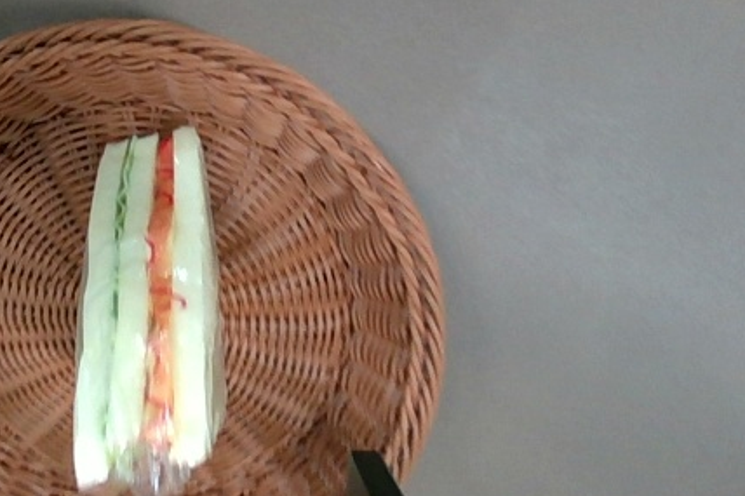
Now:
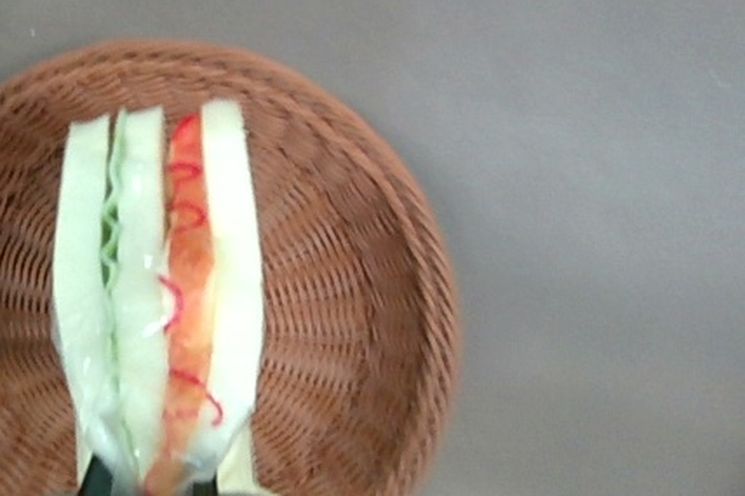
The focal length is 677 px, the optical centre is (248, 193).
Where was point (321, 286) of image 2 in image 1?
[303, 321]
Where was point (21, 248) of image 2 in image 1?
[3, 201]
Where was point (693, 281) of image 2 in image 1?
[667, 408]
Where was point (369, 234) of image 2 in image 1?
[369, 287]
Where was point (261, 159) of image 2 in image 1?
[278, 179]
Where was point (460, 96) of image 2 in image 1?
[499, 168]
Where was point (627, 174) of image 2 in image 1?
[638, 291]
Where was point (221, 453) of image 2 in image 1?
moved
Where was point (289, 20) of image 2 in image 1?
[348, 39]
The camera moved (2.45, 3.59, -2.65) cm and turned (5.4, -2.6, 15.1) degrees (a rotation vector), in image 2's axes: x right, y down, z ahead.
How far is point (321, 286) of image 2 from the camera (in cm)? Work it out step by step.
Match in image 1: (303, 321)
Lens distortion: small
Corrected for the turn = (303, 321) rotated by (-5.4, 2.6, -15.1) degrees = (376, 365)
Parallax in y = 365 - 286 = 79 px
Pixels from centre = 365 - 193 = 172 px
Depth = (focal length * move down - pixels from centre * move ahead) / parallax = (677 * 3.59 - 172 * (-2.65)) / 79 = (2430.43 - (-455.8)) / 79 = 2886.23 / 79 = 36.5 cm
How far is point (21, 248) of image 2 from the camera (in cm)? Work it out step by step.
Match in image 1: (3, 201)
Lens distortion: small
Corrected for the turn = (3, 201) rotated by (-5.4, 2.6, -15.1) degrees = (53, 323)
Parallax in y = 323 - 248 = 75 px
Pixels from centre = 323 - 193 = 130 px
Depth = (focal length * move down - pixels from centre * move ahead) / parallax = (677 * 3.59 - 130 * (-2.65)) / 75 = (2430.43 - (-344.5)) / 75 = 2774.93 / 75 = 37.0 cm
